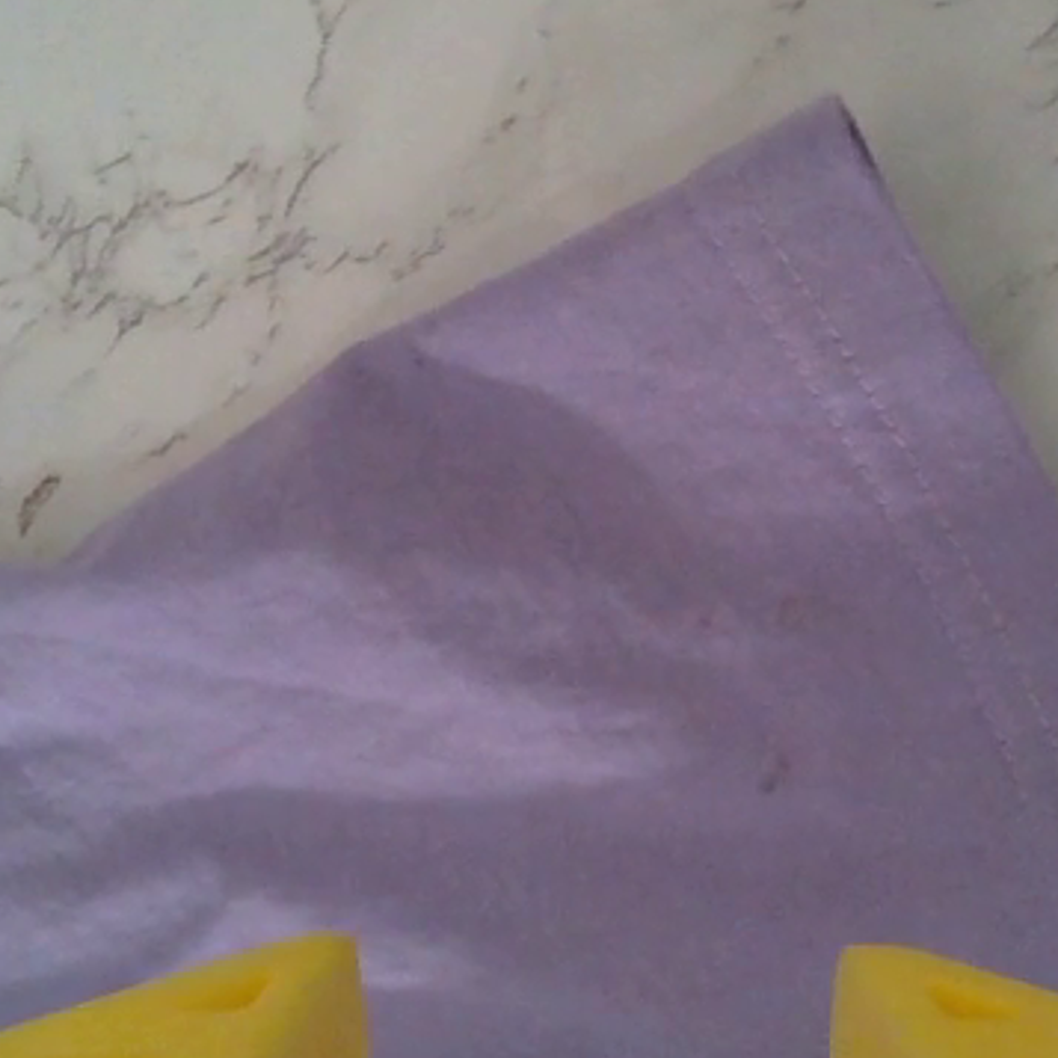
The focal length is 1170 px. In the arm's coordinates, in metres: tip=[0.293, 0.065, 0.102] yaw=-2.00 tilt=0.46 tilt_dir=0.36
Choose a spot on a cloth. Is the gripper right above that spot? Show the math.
Cloth: at (635, 644)
Where the gripper would land: (797, 724)
Offset right in the image ≈ -0.025 m
Offset up in the image ≈ 0.011 m
Image right, in the arm's axes = (cos(yaw), sin(yaw)) = (cos(-2.00), sin(-2.00)) = (-0.416, -0.909)
Image up, in the arm's axes = (-sin(yaw), cos(yaw)) = (0.909, -0.416)
Move = offset right × image right + offset up × image up = -0.025 × (-0.416, -0.909) + 0.011 × (0.909, -0.416) = (0.020, 0.018) m
New position = tip + move = (0.293, 0.065) + (0.020, 0.018) = (0.313, 0.083) m
Length of the move = √(0.020² + 0.018²) = 0.027 m
Lined up (within 0.02 m)? 0.027 ≥ 0.02, so no
